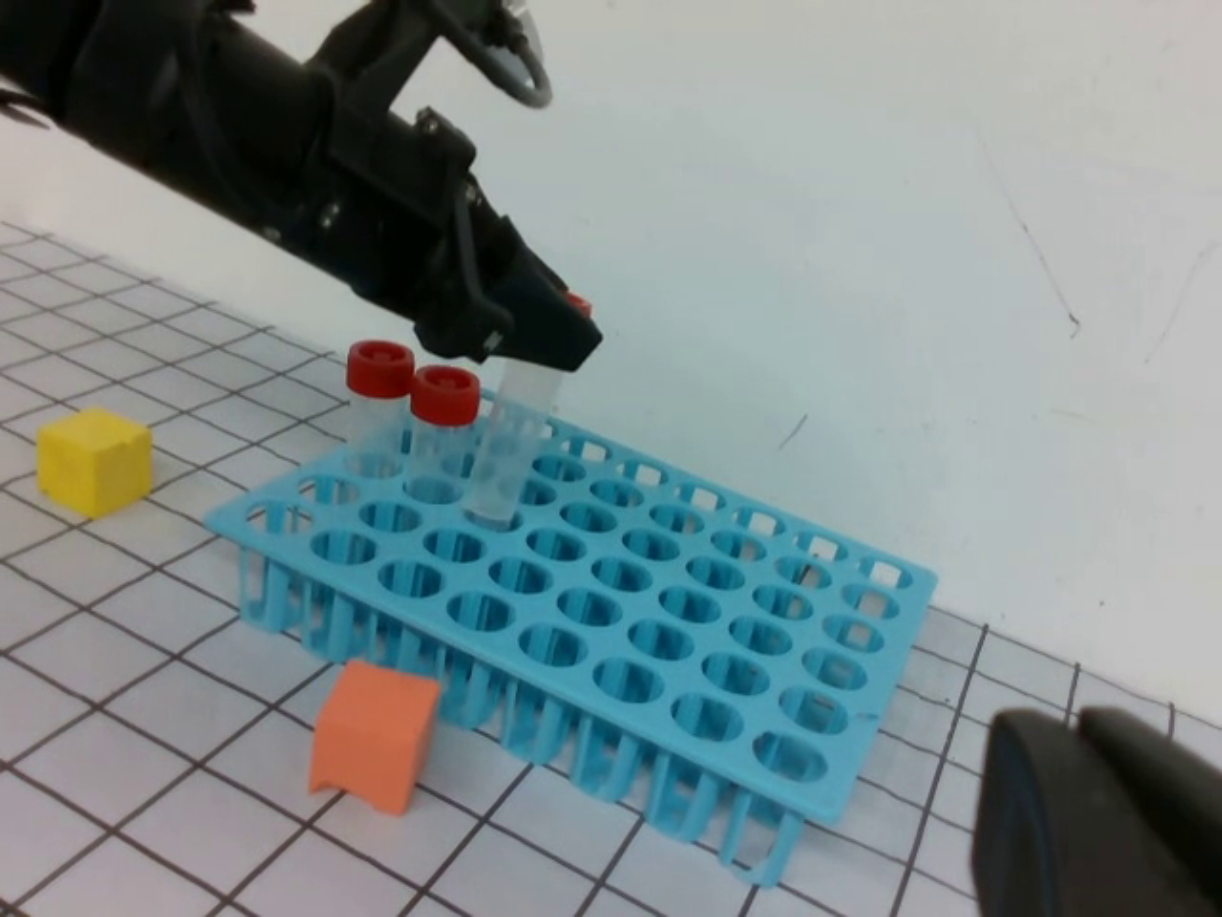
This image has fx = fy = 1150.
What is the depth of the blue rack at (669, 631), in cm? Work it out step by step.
Physical span ≈ 26.5 cm
Opposite edges: (265, 485), (871, 739)
Span in the image = sqrt((871 - 265)^2 + (739 - 485)^2) = 657 px
Depth = focal length * physical span / span in the image = 1150 * 26.5 / 657 = 46.4 cm
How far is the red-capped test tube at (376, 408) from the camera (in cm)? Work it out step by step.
Physical span ≈ 5.9 cm
Opposite edges: (371, 474), (383, 341)
Span in the image = sqrt((383 - 371)^2 + (474 - 341)^2) = 134 px
Depth = focal length * physical span / span in the image = 1150 * 5.9 / 134 = 50.6 cm
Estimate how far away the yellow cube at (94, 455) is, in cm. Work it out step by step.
Physical span ≈ 5.0 cm
Opposite edges: (94, 409), (94, 516)
Span in the image = 516 - 409 = 107 px
Depth = focal length * physical span / span in the image = 1150 * 5.0 / 107 = 53.7 cm
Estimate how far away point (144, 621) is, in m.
0.471
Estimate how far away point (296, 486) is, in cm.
49.5
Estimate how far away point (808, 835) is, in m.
0.445
